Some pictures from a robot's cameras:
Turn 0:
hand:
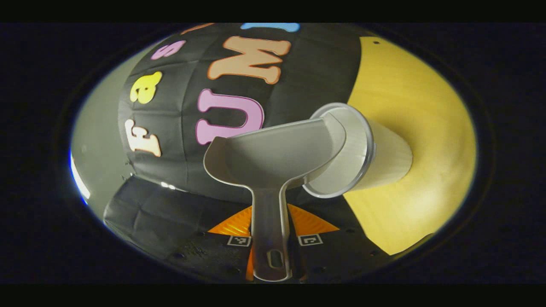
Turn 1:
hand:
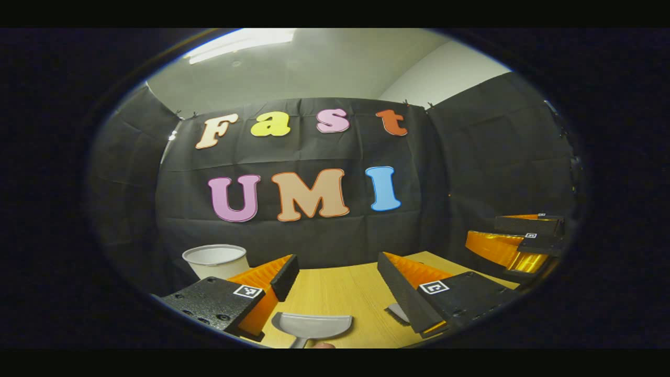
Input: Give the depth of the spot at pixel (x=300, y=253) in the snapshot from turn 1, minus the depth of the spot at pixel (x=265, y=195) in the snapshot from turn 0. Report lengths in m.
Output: 0.416
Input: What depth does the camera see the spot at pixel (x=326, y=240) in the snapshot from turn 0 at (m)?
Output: 0.061
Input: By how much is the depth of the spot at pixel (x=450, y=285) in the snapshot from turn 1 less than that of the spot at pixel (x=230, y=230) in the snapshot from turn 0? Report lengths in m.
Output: 0.031
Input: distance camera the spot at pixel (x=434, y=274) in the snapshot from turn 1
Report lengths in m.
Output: 0.071
